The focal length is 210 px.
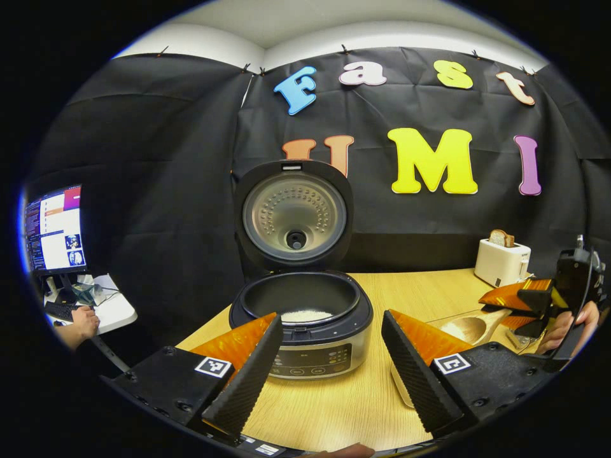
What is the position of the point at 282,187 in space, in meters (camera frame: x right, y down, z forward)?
(-0.040, -0.080, 0.334)

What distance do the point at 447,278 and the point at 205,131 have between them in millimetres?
1265

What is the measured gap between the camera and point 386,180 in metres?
0.672

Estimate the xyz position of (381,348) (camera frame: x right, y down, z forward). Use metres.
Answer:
(0.134, 0.258, 0.299)

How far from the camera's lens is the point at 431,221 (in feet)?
2.037

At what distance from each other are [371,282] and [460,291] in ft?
1.024

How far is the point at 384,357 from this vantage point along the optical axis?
26.8cm

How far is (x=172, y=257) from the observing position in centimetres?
75.3

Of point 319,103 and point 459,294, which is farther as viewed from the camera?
point 319,103

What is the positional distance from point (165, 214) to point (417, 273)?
3.515 feet

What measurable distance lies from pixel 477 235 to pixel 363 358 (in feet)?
2.192

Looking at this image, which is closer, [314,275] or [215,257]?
[314,275]

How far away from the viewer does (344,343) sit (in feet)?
0.632

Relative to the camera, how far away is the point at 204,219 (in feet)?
2.823

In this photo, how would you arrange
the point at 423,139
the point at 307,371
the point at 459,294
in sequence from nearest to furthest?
1. the point at 307,371
2. the point at 459,294
3. the point at 423,139

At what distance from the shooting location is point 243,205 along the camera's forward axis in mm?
348

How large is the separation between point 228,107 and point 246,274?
3.338 feet

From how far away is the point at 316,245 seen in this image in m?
0.396

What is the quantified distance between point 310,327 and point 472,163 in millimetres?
770

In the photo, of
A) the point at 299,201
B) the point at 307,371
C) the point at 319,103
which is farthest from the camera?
the point at 319,103

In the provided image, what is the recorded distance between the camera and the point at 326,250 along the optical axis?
0.397 metres

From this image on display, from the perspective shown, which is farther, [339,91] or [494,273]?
[339,91]

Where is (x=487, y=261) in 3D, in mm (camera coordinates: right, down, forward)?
(605, 127, 463)
